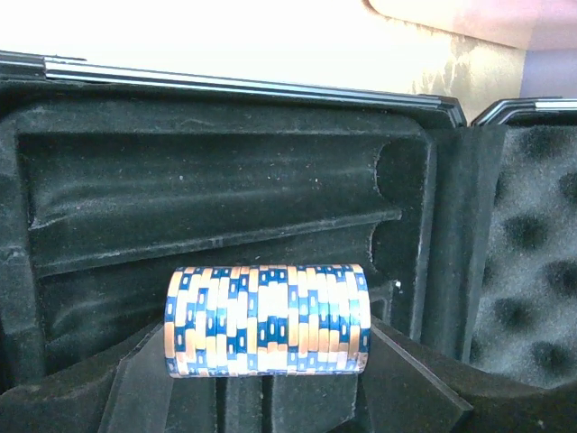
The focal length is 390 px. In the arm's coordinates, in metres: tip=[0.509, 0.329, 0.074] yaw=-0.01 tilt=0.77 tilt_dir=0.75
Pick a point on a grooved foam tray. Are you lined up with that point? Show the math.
Grooved foam tray: pixel (201, 198)
Where the gripper would land if lowered straight down: (268, 317)
Offset right in the picture: about -0.005 m
Offset up in the picture: about 0.040 m
Picture right, in the arm's axes = (cos(yaw), sin(yaw)) = (cos(-0.01), sin(-0.01)) = (1.000, -0.010)
Picture up, in the arm's axes = (-sin(yaw), cos(yaw)) = (0.010, 1.000)
Move = offset right * picture right + offset up * picture up = -0.005 * (1.000, -0.010) + 0.040 * (0.010, 1.000) = (-0.005, 0.040) m
New position = tip + move = (0.509, 0.329) + (-0.005, 0.040) = (0.504, 0.369) m
Distance to move = sqrt((-0.005)^2 + 0.040^2) = 0.040 m
Lined up (within 0.02 m)? 0.040 >= 0.02, so no
